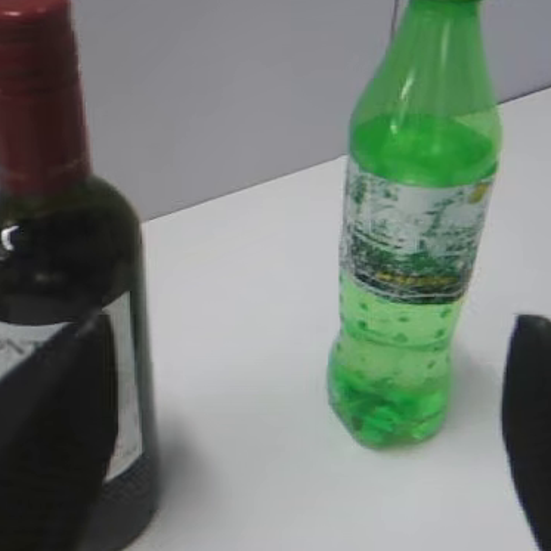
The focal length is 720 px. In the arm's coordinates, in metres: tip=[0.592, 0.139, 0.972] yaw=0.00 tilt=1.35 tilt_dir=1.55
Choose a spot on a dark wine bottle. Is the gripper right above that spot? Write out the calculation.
Dark wine bottle: at (56, 271)
Spot straight below the gripper: below the picture
Gap right in the picture: about -0.065 m
Gap up in the picture: about 0.078 m
Picture right, in the arm's axes = (cos(yaw), sin(yaw)) = (cos(0.00), sin(0.00)) = (1.000, 0.000)
Picture up, in the arm's axes = (-sin(yaw), cos(yaw)) = (0.000, 1.000)
Move = gap right * picture right + gap up * picture up = -0.065 * (1.000, 0.000) + 0.078 * (0.000, 1.000) = (-0.065, 0.078) m
Target = tip + move = (0.592, 0.139) + (-0.065, 0.078) = (0.527, 0.217) m
Distance to move = sqrt((-0.065)^2 + 0.078^2) = 0.102 m
Lined up (within 0.02 m)? 0.102 >= 0.02, so no
